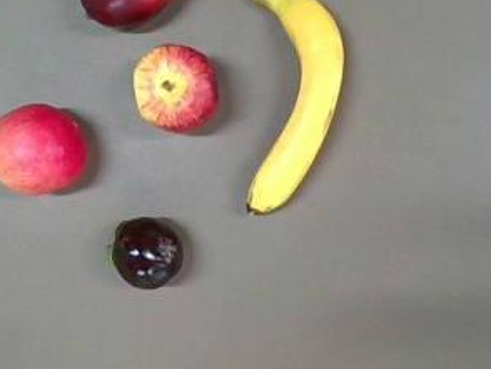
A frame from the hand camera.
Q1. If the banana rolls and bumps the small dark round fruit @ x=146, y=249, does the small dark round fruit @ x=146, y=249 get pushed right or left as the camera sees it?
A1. left

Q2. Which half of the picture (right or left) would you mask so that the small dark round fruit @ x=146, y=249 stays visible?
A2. right

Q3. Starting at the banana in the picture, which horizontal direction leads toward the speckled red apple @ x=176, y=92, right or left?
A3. left

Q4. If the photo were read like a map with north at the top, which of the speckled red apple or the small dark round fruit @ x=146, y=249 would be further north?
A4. the speckled red apple

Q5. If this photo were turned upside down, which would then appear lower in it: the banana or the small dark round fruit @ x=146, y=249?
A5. the banana

